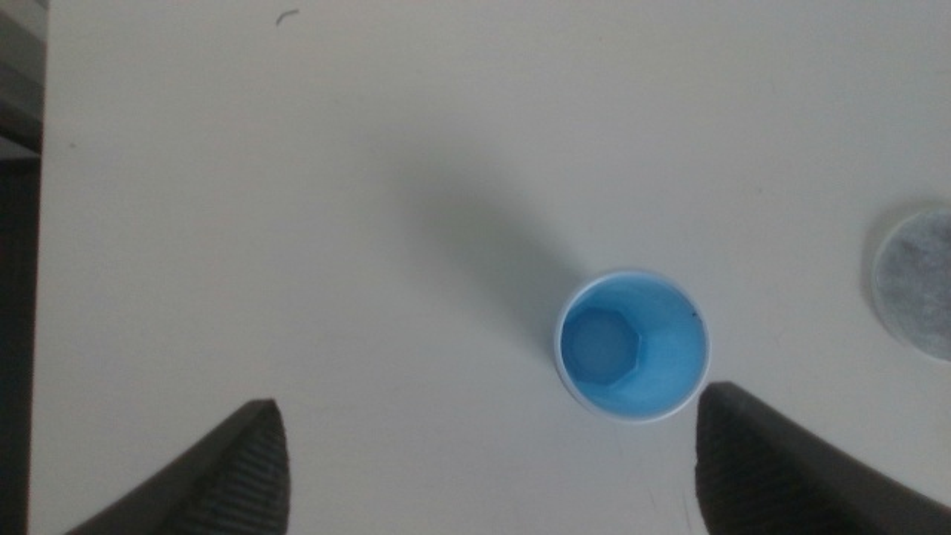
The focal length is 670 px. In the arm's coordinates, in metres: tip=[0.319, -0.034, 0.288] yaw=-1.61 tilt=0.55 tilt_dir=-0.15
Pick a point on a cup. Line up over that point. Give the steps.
Cup: at (632, 348)
Going straight down, the gripper lands at: (458, 409)
Offset right in the picture ≈ 0.099 m
Offset up in the picture ≈ 0.032 m
Picture right, in the arm's axes = (cos(yaw), sin(yaw)) = (cos(-1.61), sin(-1.61)) = (-0.039, -0.999)
Picture up, in the arm's axes = (-sin(yaw), cos(yaw)) = (0.999, -0.039)
Move = offset right * picture right + offset up * picture up = 0.099 * (-0.039, -0.999) + 0.032 * (0.999, -0.039) = (0.028, -0.100) m
New position = tip + move = (0.319, -0.034) + (0.028, -0.100) = (0.347, -0.134) m
Distance to move = sqrt(0.028^2 + (-0.100)^2) = 0.104 m
Lined up to begin with (within 0.02 m)? 0.104 >= 0.02, so no
